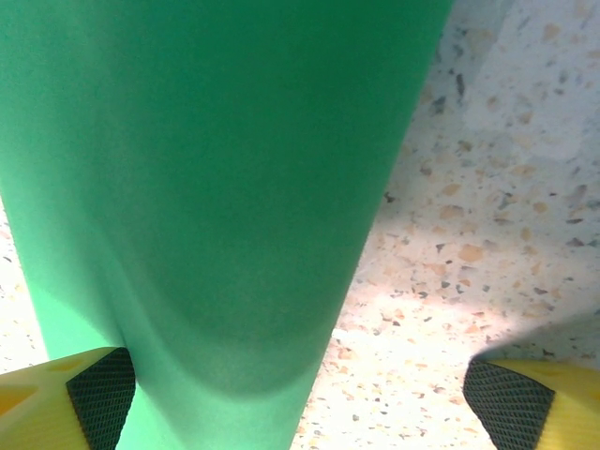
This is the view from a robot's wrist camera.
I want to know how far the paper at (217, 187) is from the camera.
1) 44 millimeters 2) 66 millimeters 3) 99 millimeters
2
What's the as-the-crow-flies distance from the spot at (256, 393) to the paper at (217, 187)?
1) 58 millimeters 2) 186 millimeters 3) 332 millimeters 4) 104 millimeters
1
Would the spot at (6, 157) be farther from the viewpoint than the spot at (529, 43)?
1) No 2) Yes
2
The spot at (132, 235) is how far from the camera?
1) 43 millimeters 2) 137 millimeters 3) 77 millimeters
3
